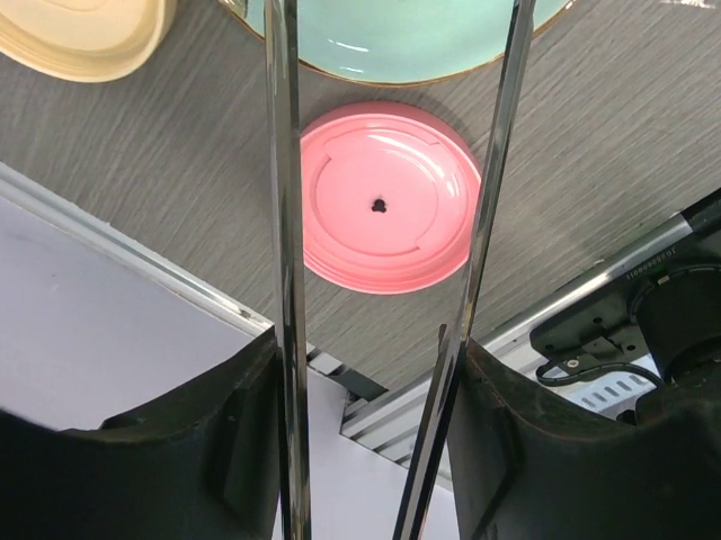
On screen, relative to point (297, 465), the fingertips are higher.
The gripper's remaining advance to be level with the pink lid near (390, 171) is 14 centimetres.
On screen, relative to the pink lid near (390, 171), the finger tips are lower.
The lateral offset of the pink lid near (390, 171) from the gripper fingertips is 1 centimetre to the right.
